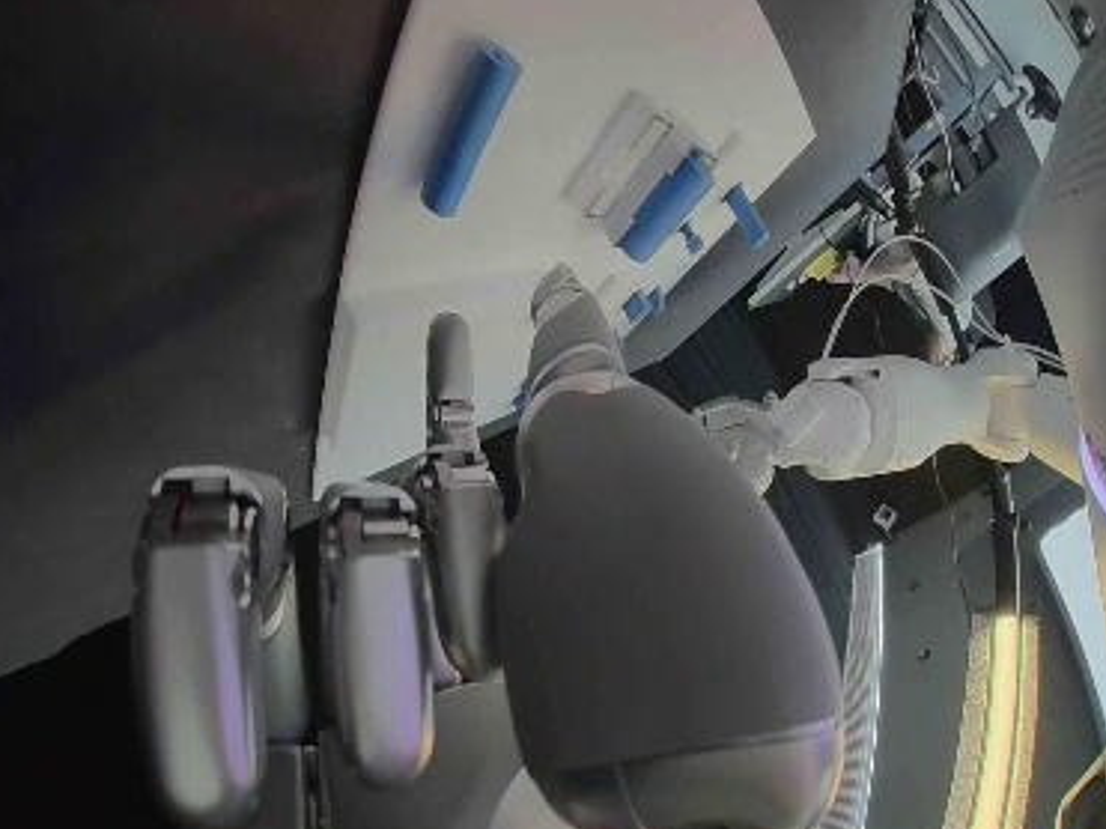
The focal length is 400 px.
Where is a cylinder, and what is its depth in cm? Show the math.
Position in the image: (475, 126)
Opposite edges: (434, 214), (503, 48)
Size in the image = √((503 − 434)² + (214 − 48)²) = 180 px
Physical size ≈ 4.9 cm
Distance = focal length × physical size / size in the image = 400 × 4.9 / 180 = 10.9 cm
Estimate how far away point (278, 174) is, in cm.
9.9
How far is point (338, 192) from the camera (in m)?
0.119
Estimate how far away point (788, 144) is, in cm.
26.1
